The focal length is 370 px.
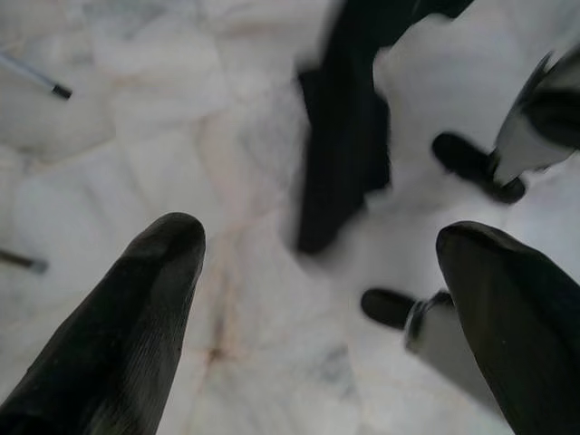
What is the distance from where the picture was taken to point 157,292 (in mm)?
66

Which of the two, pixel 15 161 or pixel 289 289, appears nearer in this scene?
pixel 289 289

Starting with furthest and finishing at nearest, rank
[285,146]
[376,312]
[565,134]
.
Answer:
[285,146]
[376,312]
[565,134]

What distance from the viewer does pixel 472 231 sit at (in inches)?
3.58

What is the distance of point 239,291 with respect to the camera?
717 millimetres

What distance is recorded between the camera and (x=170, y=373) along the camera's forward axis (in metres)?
0.08

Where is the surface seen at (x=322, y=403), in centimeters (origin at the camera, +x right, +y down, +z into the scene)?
(4.8, 34.2, 68.0)

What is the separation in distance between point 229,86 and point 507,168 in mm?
557

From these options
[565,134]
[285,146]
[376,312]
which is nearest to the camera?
[565,134]

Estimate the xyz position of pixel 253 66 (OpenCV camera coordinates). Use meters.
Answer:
(-0.092, -0.326, 0.790)

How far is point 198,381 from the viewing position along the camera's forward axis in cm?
70.4

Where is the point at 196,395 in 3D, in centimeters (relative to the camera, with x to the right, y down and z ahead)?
(-19.1, 33.8, 70.1)

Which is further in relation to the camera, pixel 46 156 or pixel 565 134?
pixel 46 156

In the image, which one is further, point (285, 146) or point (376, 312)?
point (285, 146)

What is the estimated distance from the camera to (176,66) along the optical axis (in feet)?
2.66

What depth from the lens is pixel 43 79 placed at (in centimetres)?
78.6

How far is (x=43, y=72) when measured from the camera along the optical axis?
0.83 metres

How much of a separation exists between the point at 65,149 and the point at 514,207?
0.94 metres

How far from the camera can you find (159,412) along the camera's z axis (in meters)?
0.07

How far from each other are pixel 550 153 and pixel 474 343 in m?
0.43

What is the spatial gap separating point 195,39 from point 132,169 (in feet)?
1.04

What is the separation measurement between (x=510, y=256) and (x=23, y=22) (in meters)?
1.12

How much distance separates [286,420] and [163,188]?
0.52m
